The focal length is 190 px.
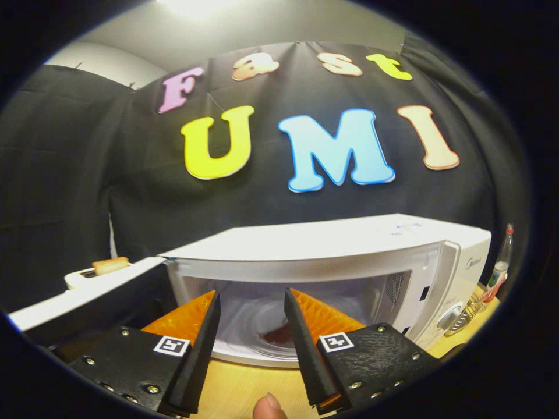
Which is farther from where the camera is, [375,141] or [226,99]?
[226,99]

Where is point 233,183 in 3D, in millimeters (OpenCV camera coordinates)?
(-149, -99, 611)

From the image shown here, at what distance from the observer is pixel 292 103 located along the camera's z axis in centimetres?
59.4

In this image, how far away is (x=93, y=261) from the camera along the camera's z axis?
1.630 feet

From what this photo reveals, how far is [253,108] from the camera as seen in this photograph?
61.6 centimetres

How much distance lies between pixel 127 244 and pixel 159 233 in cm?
21.3

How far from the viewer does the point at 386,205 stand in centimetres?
51.7

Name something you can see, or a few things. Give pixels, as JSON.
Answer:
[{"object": "clear bottle", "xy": [502, 256]}, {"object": "wire whisk", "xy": [464, 319]}, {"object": "glass turntable", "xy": [251, 326]}, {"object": "wooden counter", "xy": [246, 387]}]

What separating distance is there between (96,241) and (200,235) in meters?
0.53

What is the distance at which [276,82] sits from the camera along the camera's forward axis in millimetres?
609

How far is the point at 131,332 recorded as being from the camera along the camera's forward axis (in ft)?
0.17

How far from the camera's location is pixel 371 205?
1.743ft

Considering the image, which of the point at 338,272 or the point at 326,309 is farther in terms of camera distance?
the point at 338,272

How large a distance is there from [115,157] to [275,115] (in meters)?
0.79

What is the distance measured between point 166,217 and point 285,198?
45.2 centimetres

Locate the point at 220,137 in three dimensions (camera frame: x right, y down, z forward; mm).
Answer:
(-206, -304, 626)

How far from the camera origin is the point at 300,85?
0.59 m

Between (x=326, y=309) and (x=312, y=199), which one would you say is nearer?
(x=326, y=309)
